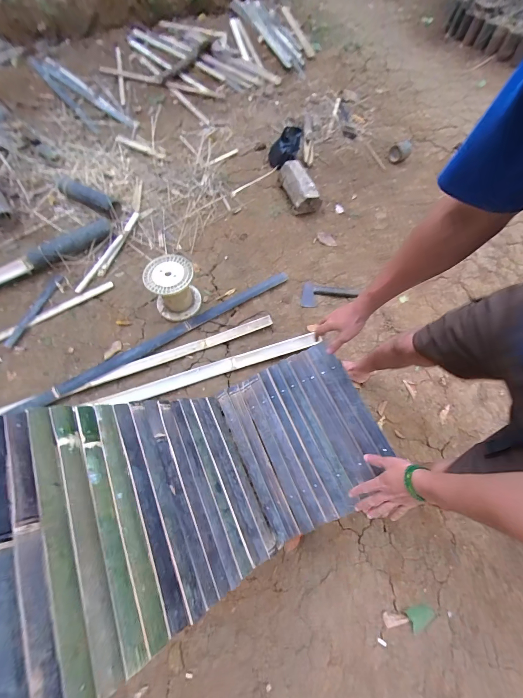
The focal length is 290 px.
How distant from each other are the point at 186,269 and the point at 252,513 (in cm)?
89.0

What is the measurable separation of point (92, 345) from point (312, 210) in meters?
1.305

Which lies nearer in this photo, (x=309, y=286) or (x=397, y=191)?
(x=309, y=286)

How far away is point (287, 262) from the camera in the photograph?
147.7 centimetres

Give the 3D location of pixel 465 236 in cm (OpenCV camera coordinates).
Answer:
(27.4, -15.1, 39.4)

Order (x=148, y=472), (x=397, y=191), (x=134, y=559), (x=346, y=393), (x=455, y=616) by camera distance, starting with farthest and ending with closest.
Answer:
1. (x=397, y=191)
2. (x=455, y=616)
3. (x=346, y=393)
4. (x=148, y=472)
5. (x=134, y=559)

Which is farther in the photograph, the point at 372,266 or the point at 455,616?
the point at 372,266

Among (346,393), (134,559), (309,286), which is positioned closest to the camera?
(134,559)

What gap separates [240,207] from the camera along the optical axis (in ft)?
5.355

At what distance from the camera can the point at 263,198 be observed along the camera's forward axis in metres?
1.672

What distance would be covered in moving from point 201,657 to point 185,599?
1.920 ft

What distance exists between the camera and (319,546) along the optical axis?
0.959m

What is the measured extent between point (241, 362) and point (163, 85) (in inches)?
90.82

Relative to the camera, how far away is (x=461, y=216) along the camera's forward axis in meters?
0.375

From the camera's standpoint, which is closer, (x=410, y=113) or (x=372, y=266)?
(x=372, y=266)

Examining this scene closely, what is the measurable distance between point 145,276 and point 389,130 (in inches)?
75.22

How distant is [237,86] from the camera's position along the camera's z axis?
86.96 inches

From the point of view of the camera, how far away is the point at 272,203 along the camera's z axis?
65.12 inches

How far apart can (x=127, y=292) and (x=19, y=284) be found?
48.7cm

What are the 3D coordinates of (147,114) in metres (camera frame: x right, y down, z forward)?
(-0.794, -1.633, 2.047)

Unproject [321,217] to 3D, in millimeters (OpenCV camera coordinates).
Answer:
(328, -723, 1613)

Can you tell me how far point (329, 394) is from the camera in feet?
2.505

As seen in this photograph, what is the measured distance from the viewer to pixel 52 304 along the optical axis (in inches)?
52.26
